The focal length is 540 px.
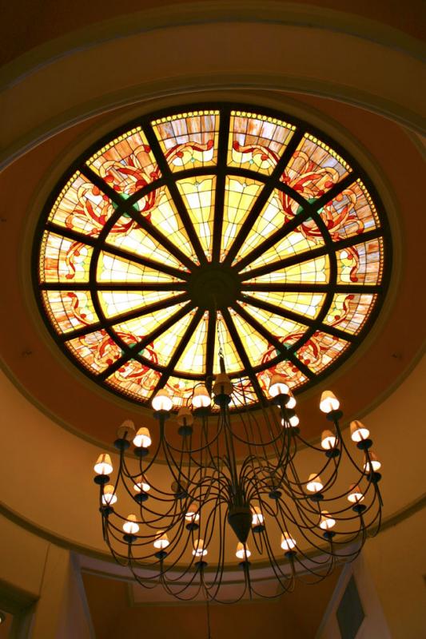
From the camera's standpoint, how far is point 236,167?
5.96 m

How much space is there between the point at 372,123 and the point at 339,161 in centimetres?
60

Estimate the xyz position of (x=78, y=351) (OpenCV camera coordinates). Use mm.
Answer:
(-1773, 417, 7176)

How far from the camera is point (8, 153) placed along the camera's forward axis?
142 inches

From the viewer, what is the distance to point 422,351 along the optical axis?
699 cm

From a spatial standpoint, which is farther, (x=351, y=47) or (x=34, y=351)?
(x=34, y=351)

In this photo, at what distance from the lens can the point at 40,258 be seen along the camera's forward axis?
6.35m

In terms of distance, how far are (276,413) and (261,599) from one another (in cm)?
323

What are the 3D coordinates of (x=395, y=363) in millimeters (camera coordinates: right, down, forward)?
(2420, 589, 7215)

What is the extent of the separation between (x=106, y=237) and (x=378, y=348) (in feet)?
12.4

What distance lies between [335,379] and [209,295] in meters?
2.21

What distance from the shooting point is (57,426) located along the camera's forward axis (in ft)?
24.6

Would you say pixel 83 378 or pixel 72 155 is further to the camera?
pixel 83 378

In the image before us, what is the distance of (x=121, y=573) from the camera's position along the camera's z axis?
6.92m

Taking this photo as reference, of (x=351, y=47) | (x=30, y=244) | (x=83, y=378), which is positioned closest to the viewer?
(x=351, y=47)

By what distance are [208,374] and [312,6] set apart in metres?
4.93

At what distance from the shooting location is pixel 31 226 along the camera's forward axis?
19.7 ft

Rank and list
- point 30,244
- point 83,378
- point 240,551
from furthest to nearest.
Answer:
point 83,378, point 30,244, point 240,551

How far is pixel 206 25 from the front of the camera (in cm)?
354

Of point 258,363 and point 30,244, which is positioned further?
point 258,363

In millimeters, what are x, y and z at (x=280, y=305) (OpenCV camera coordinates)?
(867, -181, 7020)

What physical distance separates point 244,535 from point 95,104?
325cm

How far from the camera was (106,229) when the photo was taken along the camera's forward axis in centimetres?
627
